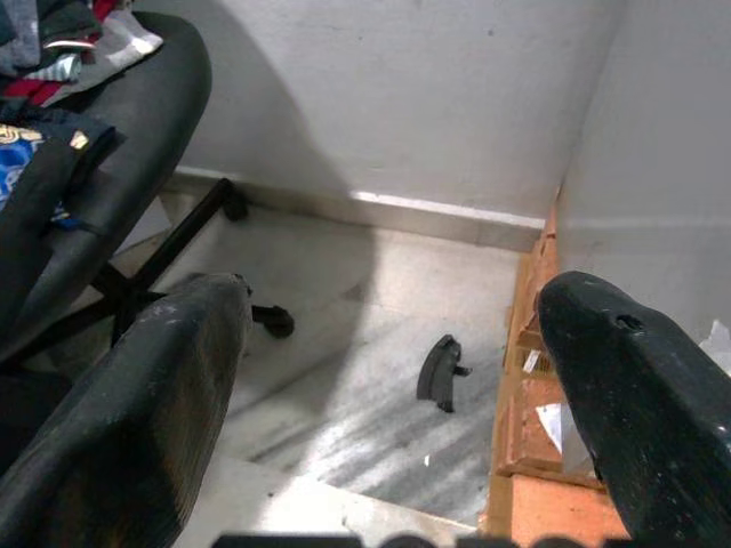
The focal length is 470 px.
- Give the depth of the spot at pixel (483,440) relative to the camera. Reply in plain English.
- I'd say 0.740 m.
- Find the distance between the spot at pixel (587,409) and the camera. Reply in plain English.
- 0.082 m.
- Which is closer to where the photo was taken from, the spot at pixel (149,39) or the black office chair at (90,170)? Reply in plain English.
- The black office chair at (90,170) is nearer.
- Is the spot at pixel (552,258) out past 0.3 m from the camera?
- Yes
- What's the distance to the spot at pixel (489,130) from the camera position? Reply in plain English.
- 0.695 m.
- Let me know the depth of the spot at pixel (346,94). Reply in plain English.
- About 0.716 m.
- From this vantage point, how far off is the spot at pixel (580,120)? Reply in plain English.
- 0.635 m.
